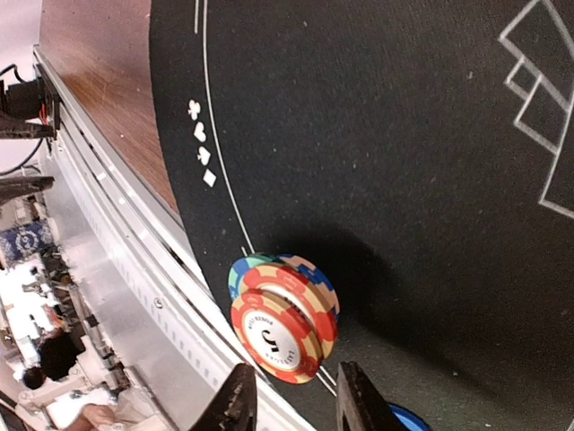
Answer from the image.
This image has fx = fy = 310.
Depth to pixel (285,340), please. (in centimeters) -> 9.6
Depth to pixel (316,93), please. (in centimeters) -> 9.1
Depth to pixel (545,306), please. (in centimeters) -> 6.4
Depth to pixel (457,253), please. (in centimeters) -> 7.9
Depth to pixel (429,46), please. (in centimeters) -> 6.6
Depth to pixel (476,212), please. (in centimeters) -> 7.2
